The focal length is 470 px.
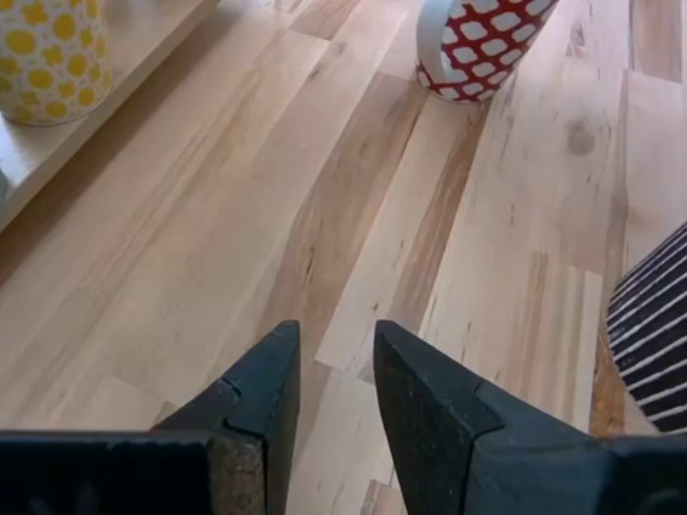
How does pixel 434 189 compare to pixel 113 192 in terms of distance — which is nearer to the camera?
pixel 113 192

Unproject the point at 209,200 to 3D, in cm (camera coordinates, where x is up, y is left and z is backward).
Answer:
(3.4, 8.1, -27.5)

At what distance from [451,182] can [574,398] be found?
5.62 inches

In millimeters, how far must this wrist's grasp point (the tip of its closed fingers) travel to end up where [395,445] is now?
27

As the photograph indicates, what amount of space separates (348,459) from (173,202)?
17.4 centimetres

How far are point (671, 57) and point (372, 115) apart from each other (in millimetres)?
265

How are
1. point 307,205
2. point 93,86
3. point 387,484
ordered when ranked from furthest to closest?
1. point 307,205
2. point 93,86
3. point 387,484

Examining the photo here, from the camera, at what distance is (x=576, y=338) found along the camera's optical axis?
0.255m

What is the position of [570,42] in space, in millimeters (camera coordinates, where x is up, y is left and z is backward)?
(179, -187, -402)

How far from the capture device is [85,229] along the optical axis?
25.3cm

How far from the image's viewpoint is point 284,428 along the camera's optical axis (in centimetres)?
7.0

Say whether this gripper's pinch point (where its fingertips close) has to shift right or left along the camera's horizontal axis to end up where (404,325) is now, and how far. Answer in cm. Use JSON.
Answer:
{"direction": "right", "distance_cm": 3.1}

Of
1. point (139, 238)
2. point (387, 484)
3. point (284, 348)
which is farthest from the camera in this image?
point (139, 238)

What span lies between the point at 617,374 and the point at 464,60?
20.6cm

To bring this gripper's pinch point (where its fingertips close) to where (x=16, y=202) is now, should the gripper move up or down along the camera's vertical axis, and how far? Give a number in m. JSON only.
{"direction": "up", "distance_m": 0.047}

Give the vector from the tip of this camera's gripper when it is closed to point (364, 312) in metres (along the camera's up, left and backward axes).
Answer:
(-0.009, -0.011, -0.138)

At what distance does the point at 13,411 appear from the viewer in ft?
0.652

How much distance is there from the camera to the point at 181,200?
0.893 feet

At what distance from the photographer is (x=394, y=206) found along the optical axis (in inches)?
11.37

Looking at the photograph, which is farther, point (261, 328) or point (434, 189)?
point (434, 189)

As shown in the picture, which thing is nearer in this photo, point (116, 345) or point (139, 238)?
point (116, 345)

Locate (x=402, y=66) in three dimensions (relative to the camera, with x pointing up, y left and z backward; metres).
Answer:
(0.147, -0.045, -0.364)

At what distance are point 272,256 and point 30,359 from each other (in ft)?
0.434

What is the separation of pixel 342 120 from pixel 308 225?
0.093m

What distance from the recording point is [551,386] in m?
0.239

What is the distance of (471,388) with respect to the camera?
0.073 m

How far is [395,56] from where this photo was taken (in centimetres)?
37.0
